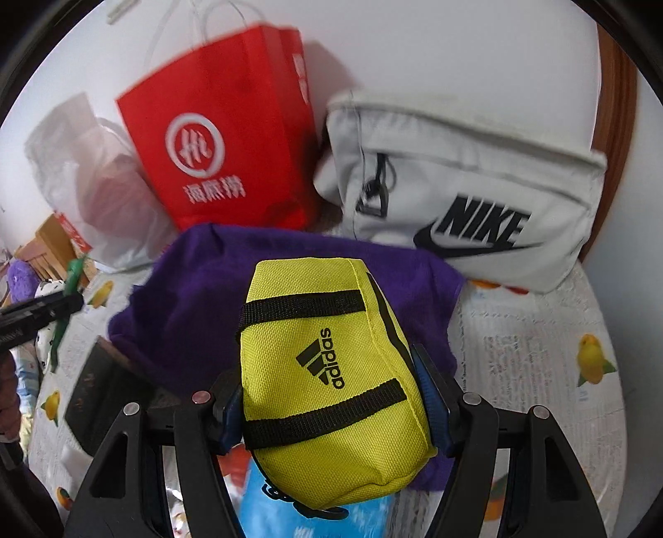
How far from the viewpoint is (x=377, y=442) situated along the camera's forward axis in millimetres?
75

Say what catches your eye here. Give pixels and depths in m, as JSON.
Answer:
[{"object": "yellow pouch", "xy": [332, 381], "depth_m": 0.089}]

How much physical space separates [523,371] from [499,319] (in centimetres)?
6.2

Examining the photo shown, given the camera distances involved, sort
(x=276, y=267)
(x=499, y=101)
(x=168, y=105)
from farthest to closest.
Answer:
1. (x=499, y=101)
2. (x=168, y=105)
3. (x=276, y=267)

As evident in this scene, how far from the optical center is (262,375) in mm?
85

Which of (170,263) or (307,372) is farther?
(170,263)

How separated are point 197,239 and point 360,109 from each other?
0.268m

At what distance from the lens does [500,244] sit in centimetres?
21.0

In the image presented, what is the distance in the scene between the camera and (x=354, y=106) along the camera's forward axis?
19.7cm

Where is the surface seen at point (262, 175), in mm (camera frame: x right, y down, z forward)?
(-84, -119, 261)

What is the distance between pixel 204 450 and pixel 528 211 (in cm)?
28.0

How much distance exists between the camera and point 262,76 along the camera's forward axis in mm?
177

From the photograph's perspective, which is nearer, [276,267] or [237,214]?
[276,267]

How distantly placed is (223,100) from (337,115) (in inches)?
4.73

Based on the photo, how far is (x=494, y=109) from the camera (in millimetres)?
189

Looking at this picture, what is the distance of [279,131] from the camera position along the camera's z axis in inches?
8.81

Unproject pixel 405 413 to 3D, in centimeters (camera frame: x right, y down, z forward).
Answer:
(2.5, 4.8, 8.2)

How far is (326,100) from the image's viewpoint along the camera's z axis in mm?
288
